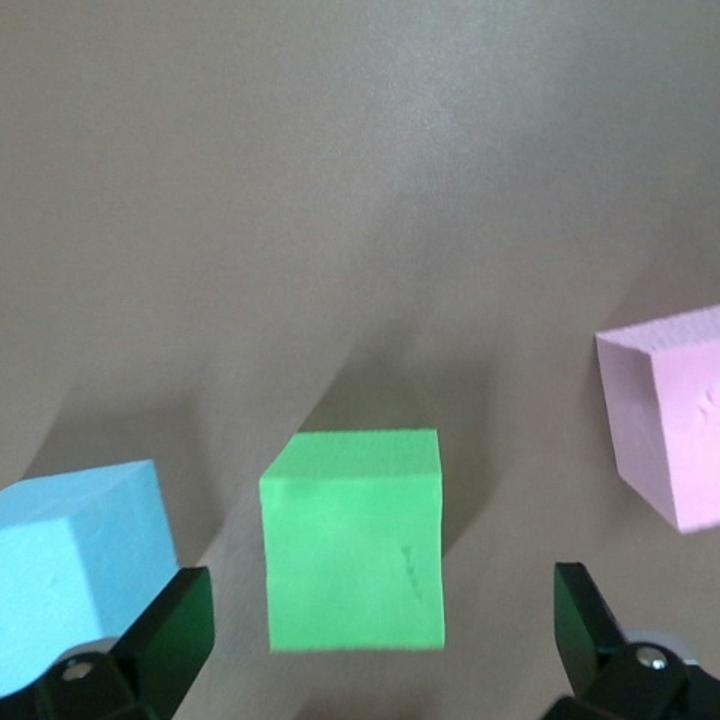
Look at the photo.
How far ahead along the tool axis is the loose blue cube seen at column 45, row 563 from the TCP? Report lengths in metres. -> Around 0.026 metres.
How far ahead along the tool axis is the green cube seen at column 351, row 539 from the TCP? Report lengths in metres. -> Around 0.024 metres.
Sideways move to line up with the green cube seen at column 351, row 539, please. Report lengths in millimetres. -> Left: 12 millimetres.
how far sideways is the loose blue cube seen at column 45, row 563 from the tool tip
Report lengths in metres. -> Left: 0.113 metres.
